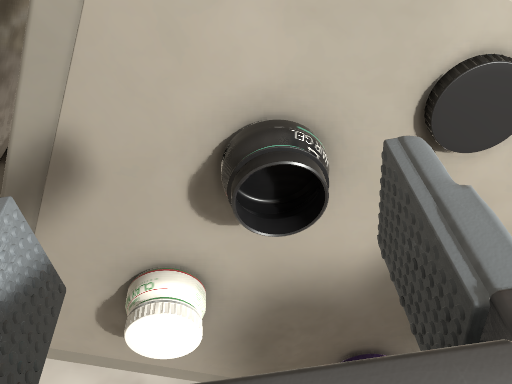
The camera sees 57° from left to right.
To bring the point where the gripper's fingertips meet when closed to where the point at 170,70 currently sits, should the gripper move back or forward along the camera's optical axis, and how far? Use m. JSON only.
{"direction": "forward", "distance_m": 0.179}

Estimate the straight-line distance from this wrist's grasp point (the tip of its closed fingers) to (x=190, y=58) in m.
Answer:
0.201

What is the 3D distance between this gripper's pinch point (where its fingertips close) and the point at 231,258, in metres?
0.299

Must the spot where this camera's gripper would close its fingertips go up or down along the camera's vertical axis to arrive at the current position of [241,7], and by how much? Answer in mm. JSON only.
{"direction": "up", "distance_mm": 121}

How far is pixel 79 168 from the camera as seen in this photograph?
0.351m

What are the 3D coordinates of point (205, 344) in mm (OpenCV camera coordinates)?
(-54, 164, 504)

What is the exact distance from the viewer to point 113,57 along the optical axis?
0.987ft

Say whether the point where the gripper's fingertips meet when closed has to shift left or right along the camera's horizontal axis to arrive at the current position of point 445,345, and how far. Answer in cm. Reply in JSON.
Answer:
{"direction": "right", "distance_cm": 5.1}

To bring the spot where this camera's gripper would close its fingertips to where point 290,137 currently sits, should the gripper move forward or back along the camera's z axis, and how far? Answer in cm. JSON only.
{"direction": "forward", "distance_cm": 19.0}

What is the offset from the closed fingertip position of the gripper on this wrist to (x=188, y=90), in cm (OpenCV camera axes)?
(-3.3, -7.7, 18.9)

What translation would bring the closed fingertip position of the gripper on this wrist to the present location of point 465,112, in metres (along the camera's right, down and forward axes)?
(0.161, -0.064, 0.201)

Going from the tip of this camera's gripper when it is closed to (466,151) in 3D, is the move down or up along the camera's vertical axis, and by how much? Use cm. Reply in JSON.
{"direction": "up", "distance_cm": 3.9}

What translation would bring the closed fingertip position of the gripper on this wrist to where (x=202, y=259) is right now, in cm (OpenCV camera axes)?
(-3.5, 5.3, 29.2)

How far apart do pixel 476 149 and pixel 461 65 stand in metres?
0.069

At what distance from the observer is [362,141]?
14.02 inches

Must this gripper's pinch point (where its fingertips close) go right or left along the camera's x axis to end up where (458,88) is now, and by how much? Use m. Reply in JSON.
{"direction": "right", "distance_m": 0.151}

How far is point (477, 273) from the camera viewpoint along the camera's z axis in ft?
0.269

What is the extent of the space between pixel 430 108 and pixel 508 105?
0.055 meters

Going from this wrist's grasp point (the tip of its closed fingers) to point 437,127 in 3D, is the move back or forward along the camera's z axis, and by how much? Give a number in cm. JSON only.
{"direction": "forward", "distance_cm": 20.7}

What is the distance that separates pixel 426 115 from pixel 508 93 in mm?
55
